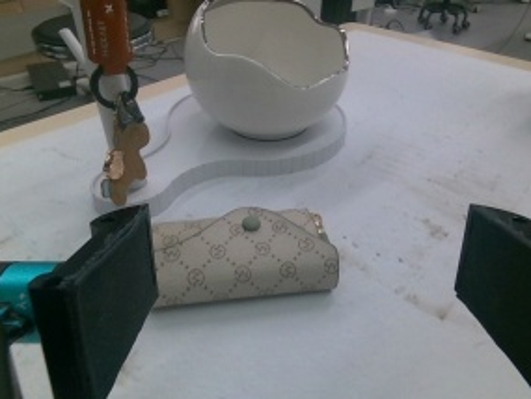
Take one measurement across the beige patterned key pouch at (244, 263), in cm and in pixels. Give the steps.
True size ≈ 5.1 cm
Opposite edges: (240, 209), (248, 297)
Size in pixels = sqrt((248 - 240)^2 + (297 - 209)^2) = 88 px
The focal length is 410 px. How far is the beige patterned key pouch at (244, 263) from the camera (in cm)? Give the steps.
Distance from the camera = focal length * true size / size in pixels = 410 * 5.1 / 88 = 23.8 cm
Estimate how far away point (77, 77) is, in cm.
203.0
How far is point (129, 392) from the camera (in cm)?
18.7
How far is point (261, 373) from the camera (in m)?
0.197
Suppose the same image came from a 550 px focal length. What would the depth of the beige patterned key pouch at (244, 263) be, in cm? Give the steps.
Distance from the camera = focal length * true size / size in pixels = 550 * 5.1 / 88 = 31.9 cm
